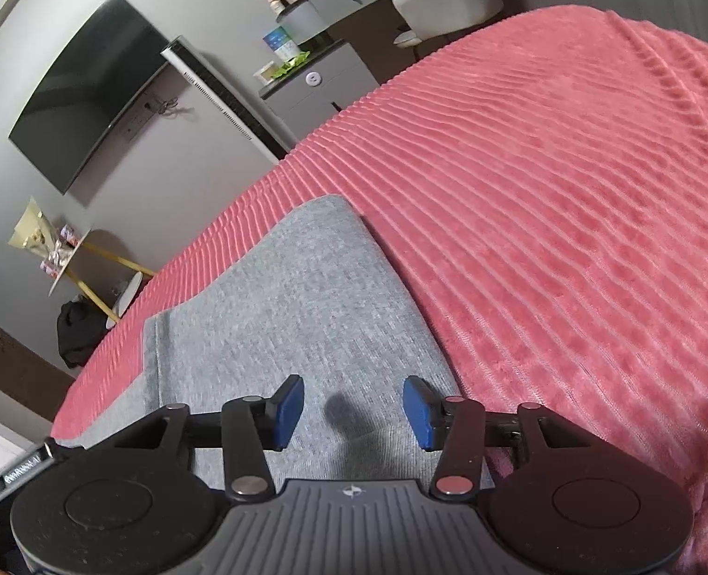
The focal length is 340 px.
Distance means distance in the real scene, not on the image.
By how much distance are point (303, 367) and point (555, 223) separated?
0.169m

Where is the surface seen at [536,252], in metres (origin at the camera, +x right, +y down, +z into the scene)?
(0.105, -0.021, 0.180)

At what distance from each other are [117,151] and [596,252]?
77.70 inches

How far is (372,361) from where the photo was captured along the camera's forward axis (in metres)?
0.161

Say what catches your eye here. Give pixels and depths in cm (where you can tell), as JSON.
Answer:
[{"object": "grey cabinet", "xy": [321, 94], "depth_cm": 118.3}, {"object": "dark wall screen", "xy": [88, 90]}, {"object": "blanket", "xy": [558, 197], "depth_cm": 18.9}, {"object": "pants", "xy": [293, 313]}]

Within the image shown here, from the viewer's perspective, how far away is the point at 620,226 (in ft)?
0.499

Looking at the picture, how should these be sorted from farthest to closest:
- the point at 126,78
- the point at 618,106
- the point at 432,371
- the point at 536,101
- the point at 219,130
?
the point at 219,130 > the point at 126,78 > the point at 536,101 > the point at 618,106 > the point at 432,371

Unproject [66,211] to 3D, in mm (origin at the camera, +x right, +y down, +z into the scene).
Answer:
(-1626, -456, 1431)

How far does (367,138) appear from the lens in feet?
1.276

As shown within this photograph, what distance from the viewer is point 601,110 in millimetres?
197

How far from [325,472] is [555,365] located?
11.6 centimetres

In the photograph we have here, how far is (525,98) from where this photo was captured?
26.1cm

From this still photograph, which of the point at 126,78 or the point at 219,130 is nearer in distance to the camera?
the point at 126,78

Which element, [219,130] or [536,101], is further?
[219,130]

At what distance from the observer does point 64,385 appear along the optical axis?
5.725 feet

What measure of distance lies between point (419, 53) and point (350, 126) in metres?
1.096

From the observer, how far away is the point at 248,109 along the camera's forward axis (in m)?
1.306

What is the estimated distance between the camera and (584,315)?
14.3 cm
